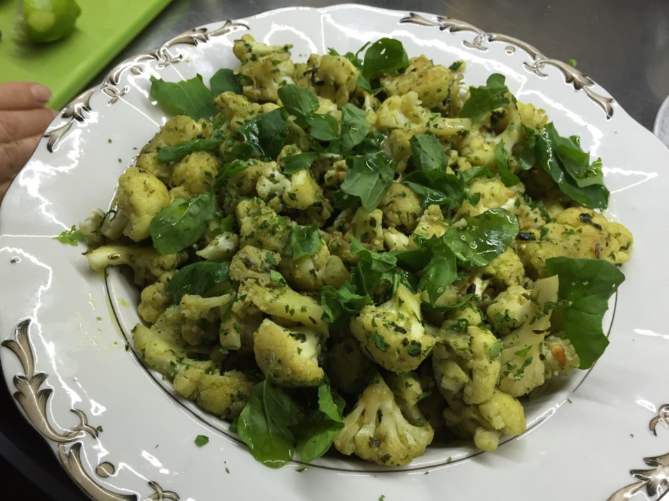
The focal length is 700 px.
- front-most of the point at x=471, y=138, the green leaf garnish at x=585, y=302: the green leaf garnish at x=585, y=302
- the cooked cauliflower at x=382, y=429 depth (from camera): 30.2 centimetres
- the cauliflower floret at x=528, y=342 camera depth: 31.9 centimetres
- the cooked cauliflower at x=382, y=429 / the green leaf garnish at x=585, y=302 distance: 10.3 centimetres
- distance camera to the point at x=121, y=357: 31.3 centimetres
